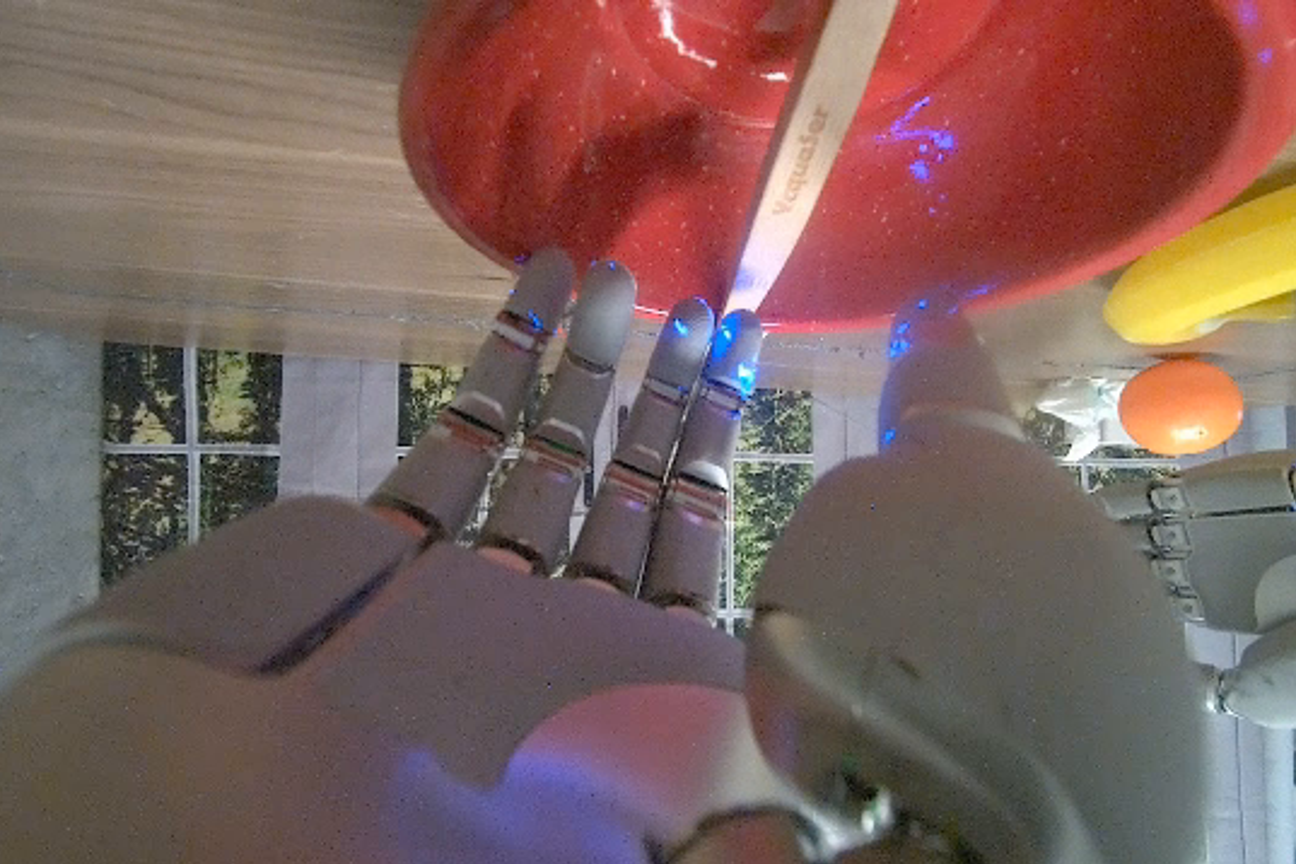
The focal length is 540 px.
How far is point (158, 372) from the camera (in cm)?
71.0
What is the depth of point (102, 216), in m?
0.285
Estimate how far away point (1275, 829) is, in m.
0.733
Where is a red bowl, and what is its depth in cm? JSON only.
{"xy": [619, 133], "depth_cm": 15.3}
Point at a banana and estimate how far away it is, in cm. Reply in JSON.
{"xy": [1273, 242], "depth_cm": 19.1}
